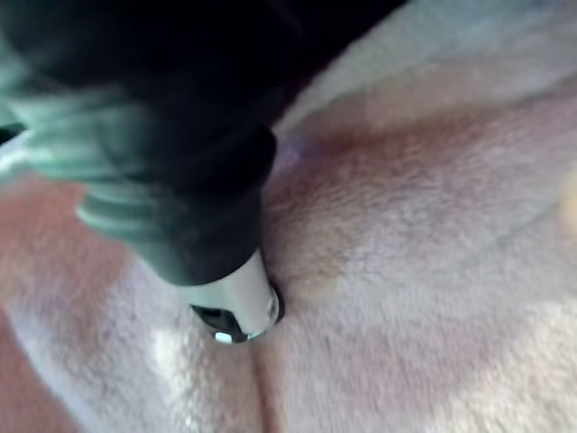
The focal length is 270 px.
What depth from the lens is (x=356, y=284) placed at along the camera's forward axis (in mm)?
79

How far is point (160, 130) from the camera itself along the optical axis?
0.055m

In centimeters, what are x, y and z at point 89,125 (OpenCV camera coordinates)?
(-3.6, -1.9, 5.1)

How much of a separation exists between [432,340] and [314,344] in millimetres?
35

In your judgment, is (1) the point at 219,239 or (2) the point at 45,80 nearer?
(2) the point at 45,80

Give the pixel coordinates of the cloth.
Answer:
(406, 253)

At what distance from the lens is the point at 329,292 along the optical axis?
8.1 cm

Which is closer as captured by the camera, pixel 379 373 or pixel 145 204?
pixel 145 204

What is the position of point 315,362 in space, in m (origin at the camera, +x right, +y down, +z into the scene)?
(0.011, 0.043, 0.085)

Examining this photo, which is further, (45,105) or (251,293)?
(251,293)

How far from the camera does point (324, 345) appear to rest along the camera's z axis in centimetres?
8.4

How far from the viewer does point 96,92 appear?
0.045 m

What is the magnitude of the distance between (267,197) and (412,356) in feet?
0.210

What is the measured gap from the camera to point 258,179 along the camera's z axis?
0.063 metres

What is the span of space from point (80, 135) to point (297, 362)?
81mm

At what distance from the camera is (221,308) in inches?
2.79

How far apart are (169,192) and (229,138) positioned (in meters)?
0.024

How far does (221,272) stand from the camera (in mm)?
70
